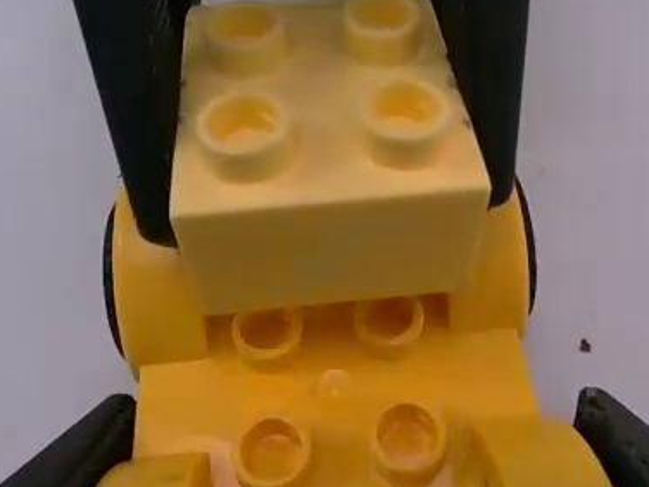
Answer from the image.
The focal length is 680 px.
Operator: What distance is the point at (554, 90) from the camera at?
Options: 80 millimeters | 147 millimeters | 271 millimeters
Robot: 147 millimeters
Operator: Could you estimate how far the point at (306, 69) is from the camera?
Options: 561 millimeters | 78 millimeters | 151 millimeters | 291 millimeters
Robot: 78 millimeters
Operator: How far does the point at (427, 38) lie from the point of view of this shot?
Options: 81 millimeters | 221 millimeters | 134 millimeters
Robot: 81 millimeters
